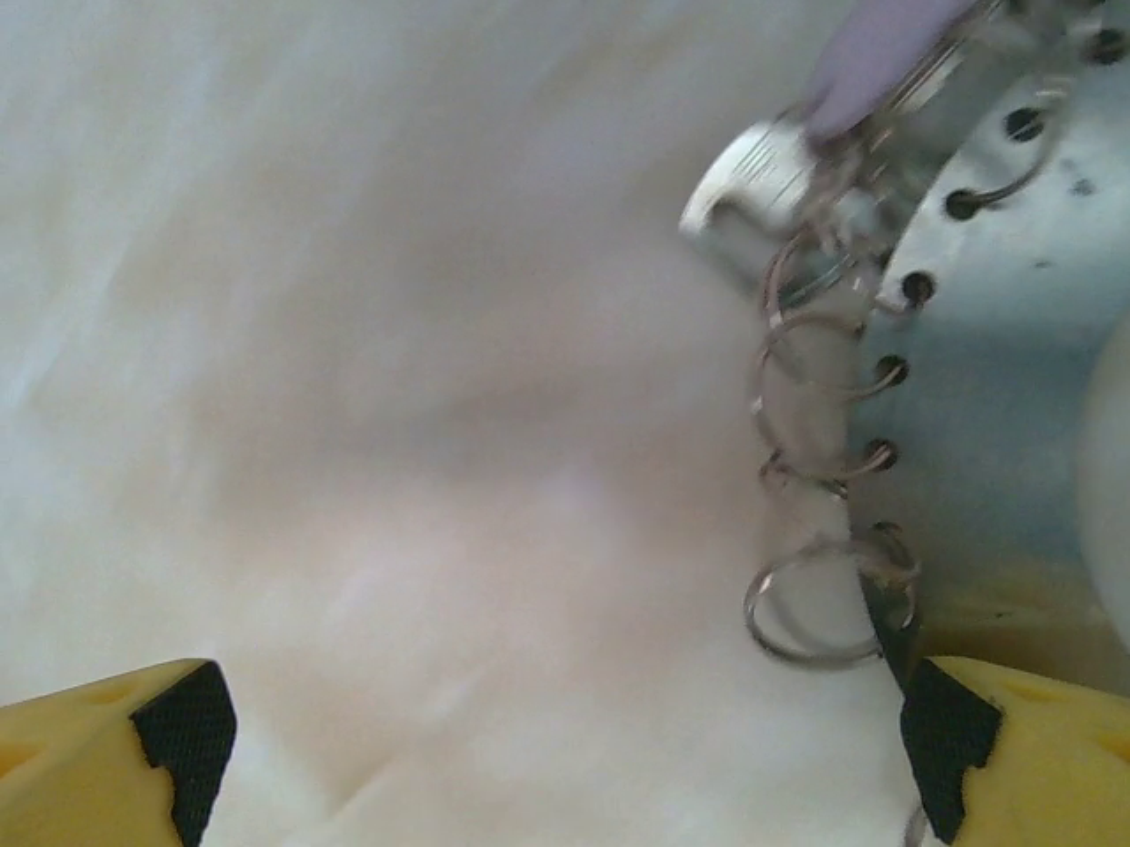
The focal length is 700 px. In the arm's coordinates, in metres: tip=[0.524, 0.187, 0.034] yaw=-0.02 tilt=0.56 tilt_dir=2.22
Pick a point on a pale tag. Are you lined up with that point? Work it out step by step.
Pale tag: pixel (883, 46)
Spot straight below the gripper: (614, 647)
Error right in the image ≈ 0.039 m
Error up in the image ≈ 0.089 m
Image right, in the arm's axes = (cos(yaw), sin(yaw)) = (cos(-0.02), sin(-0.02)) = (1.000, -0.020)
Image up, in the arm's axes = (-sin(yaw), cos(yaw)) = (0.020, 1.000)
Move = error right * image right + error up * image up = 0.039 * (1.000, -0.020) + 0.089 * (0.020, 1.000) = (0.041, 0.088) m
Target = tip + move = (0.524, 0.187) + (0.041, 0.088) = (0.565, 0.275) m
Length of the move = sqrt(0.041^2 + 0.088^2) = 0.097 m
Lined up (within 0.02 m)? 0.097 >= 0.02, so no
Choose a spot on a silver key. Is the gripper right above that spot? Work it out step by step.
Silver key: pixel (753, 187)
Spot straight below the gripper: (614, 647)
Error right in the image ≈ 0.022 m
Error up in the image ≈ 0.071 m
Image right, in the arm's axes = (cos(yaw), sin(yaw)) = (cos(-0.02), sin(-0.02)) = (1.000, -0.020)
Image up, in the arm's axes = (-sin(yaw), cos(yaw)) = (0.020, 1.000)
Move = error right * image right + error up * image up = 0.022 * (1.000, -0.020) + 0.071 * (0.020, 1.000) = (0.023, 0.071) m
Target = tip + move = (0.524, 0.187) + (0.023, 0.071) = (0.547, 0.258) m
Length of the move = sqrt(0.023^2 + 0.071^2) = 0.075 m
Lined up (within 0.02 m)? 0.075 >= 0.02, so no
